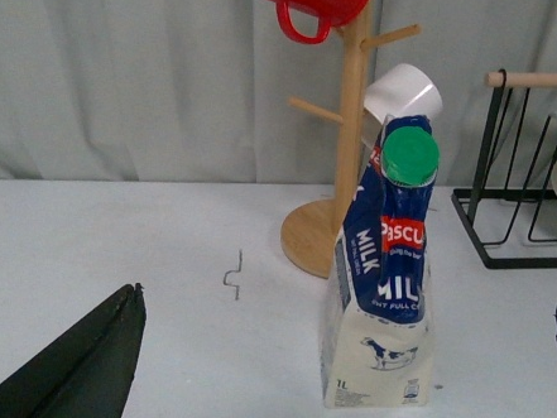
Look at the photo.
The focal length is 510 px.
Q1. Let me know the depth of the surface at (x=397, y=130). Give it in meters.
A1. 0.271 meters

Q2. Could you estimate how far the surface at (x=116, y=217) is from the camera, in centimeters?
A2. 57.3 centimeters

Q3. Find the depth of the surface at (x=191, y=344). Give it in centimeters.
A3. 42.1 centimeters

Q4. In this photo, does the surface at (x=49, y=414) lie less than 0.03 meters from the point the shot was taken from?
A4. no

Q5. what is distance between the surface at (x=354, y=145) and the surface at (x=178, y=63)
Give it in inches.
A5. 7.9 inches

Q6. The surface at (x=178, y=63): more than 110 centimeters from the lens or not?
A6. no

